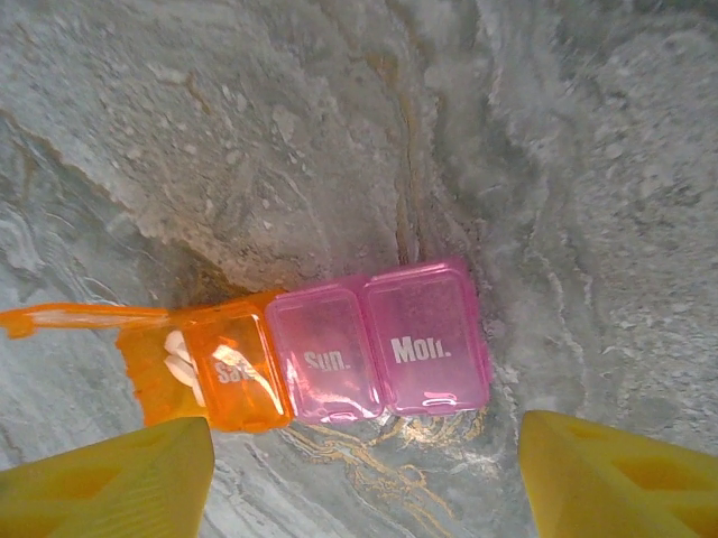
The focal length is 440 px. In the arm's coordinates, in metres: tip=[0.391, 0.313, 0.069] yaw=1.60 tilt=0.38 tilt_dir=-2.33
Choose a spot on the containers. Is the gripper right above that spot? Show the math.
Containers: at (337, 356)
Where the gripper would land: (391, 383)
Gap right in the image ≈ -0.015 m
Gap up in the image ≈ 0.006 m
Image right, in the arm's axes = (cos(yaw), sin(yaw)) = (cos(1.60), sin(1.60)) = (-0.029, 1.000)
Image up, in the arm's axes = (-sin(yaw), cos(yaw)) = (-1.000, -0.029)
Move = gap right × image right + gap up × image up = -0.015 × (-0.029, 1.000) + 0.006 × (-1.000, -0.029) = (-0.006, -0.015) m
Target = tip + move = (0.391, 0.313) + (-0.006, -0.015) = (0.385, 0.298) m
Distance to move = √((-0.006)² + (-0.015)²) = 0.016 m
Lined up (within 0.02 m)? 0.016 < 0.02, so yes
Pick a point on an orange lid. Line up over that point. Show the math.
Orange lid: at (67, 319)
Where the gripper would land: (391, 383)
Gap right in the image ≈ -0.079 m
Gap up in the image ≈ 0.019 m
Image right, in the arm's axes = (cos(yaw), sin(yaw)) = (cos(1.60), sin(1.60)) = (-0.029, 1.000)
Image up, in the arm's axes = (-sin(yaw), cos(yaw)) = (-1.000, -0.029)
Move = gap right × image right + gap up × image up = -0.079 × (-0.029, 1.000) + 0.019 × (-1.000, -0.029) = (-0.017, -0.080) m
Target = tip + move = (0.391, 0.313) + (-0.017, -0.080) = (0.374, 0.233) m
Distance to move = √((-0.017)² + (-0.080)²) = 0.082 m
Lined up before the move (within 0.02 m)? 0.082 ≥ 0.02, so no
